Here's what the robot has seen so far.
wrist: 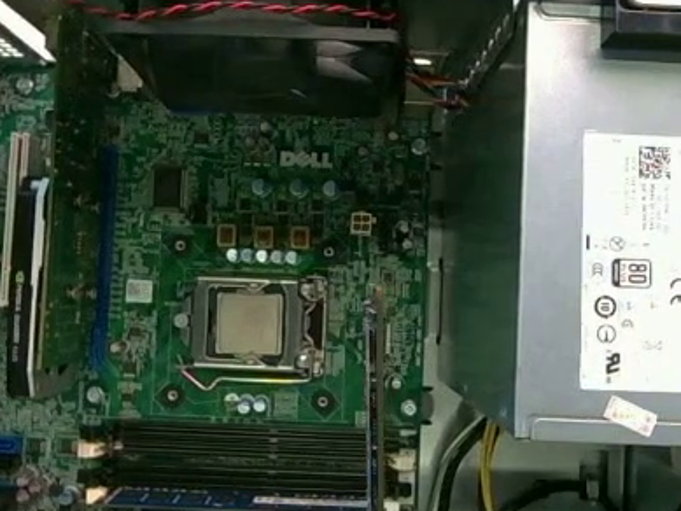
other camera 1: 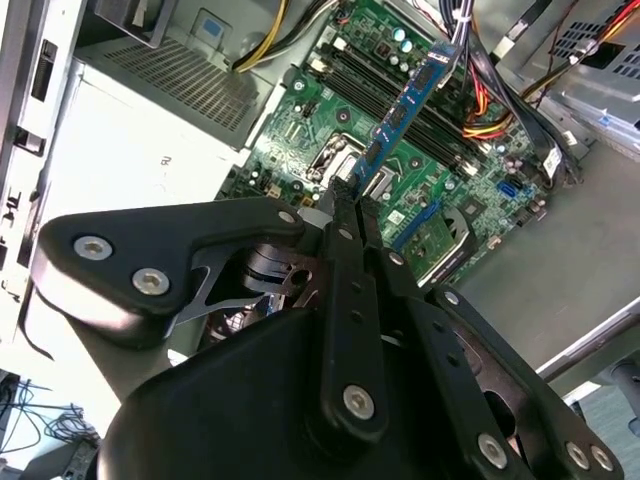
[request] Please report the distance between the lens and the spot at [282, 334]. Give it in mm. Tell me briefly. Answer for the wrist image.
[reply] About 344 mm.
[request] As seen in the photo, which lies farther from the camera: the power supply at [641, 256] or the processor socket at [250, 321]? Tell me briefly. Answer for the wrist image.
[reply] The more distant is the processor socket.
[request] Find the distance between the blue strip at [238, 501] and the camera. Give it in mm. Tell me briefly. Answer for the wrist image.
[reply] The depth is 322 mm.
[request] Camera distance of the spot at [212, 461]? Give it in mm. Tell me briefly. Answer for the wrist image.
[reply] Its depth is about 340 mm.
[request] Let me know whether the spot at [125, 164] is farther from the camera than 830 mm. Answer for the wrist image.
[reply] no
